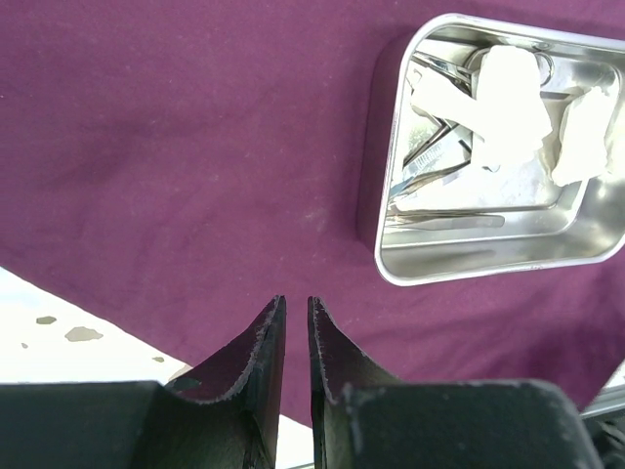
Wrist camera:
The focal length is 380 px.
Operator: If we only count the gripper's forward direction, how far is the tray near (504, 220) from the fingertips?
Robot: 14.2 cm
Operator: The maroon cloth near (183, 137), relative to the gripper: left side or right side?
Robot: left
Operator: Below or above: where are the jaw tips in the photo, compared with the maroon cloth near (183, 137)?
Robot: below
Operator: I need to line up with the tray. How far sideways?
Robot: 16.6 cm right
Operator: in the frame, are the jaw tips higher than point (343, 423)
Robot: yes
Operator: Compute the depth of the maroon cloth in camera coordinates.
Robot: 21.3 cm
